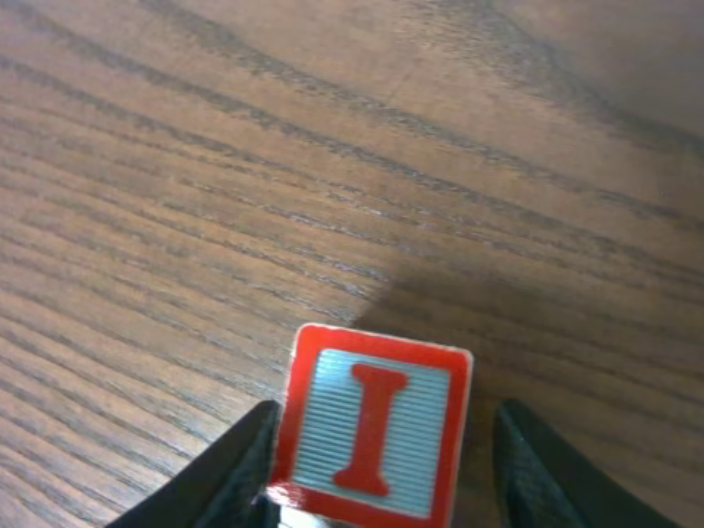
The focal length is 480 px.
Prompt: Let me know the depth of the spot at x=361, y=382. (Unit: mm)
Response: 80

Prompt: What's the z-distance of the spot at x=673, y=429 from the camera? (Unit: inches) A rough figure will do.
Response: 4

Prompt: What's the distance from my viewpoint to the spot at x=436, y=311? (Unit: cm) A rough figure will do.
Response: 11

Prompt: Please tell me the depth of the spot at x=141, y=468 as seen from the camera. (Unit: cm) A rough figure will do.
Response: 12

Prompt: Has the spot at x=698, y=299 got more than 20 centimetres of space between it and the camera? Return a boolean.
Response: false

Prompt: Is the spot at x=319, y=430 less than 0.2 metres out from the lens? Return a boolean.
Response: true

